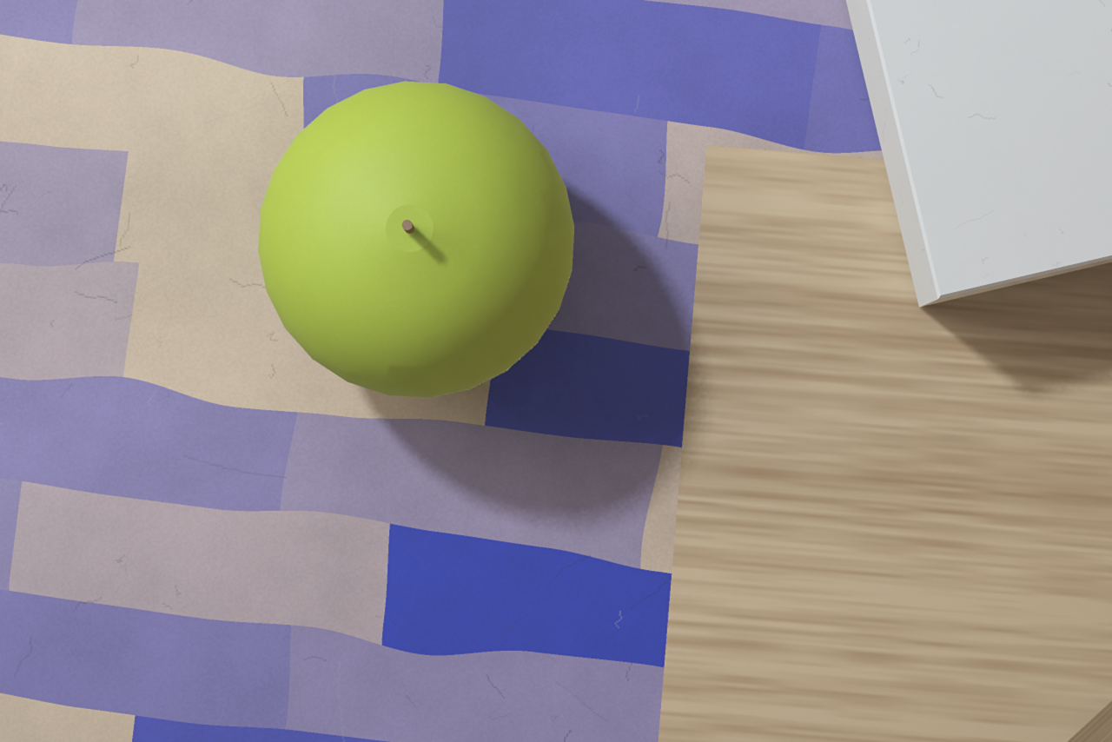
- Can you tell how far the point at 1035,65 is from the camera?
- 70 centimeters
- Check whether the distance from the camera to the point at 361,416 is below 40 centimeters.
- no
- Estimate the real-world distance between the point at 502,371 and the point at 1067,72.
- 16 centimeters
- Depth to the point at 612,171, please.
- 74 centimeters
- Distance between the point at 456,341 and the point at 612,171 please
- 9 centimeters
